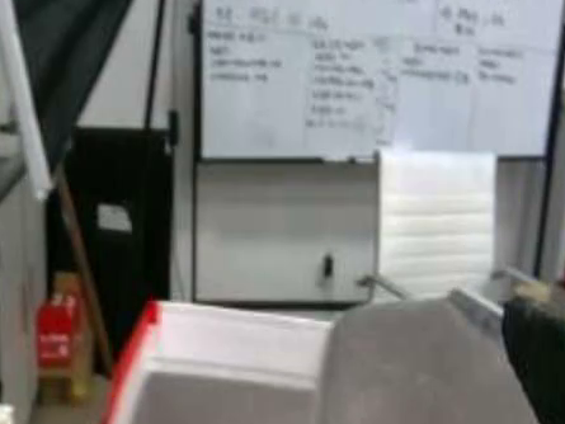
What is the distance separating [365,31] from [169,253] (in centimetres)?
105.8

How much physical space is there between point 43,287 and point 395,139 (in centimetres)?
155.1

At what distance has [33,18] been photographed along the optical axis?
1084mm

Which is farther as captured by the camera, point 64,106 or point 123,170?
point 123,170

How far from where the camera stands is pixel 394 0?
251.1 cm

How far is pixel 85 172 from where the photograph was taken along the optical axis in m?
2.54

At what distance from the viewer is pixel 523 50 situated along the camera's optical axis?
8.743ft

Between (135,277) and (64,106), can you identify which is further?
(135,277)

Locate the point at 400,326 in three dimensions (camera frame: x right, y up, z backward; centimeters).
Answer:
(7.0, -5.3, -38.7)

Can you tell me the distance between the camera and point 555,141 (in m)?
2.82

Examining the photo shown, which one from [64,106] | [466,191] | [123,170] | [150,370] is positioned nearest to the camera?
[150,370]

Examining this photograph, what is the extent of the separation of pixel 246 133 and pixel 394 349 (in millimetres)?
2123

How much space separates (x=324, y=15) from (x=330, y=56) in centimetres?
11.8

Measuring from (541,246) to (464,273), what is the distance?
1.07m

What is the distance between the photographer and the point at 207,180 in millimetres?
2678

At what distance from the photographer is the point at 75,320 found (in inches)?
97.61

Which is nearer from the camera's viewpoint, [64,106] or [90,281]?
[64,106]

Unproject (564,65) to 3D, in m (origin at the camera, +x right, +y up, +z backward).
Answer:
(1.119, 0.436, -2.707)

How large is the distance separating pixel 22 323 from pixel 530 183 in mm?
2197

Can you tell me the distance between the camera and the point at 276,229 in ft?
9.19

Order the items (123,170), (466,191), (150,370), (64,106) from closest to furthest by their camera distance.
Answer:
(150,370)
(64,106)
(466,191)
(123,170)

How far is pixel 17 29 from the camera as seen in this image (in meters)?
1.06

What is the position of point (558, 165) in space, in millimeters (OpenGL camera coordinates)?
(1163, 141, -2847)
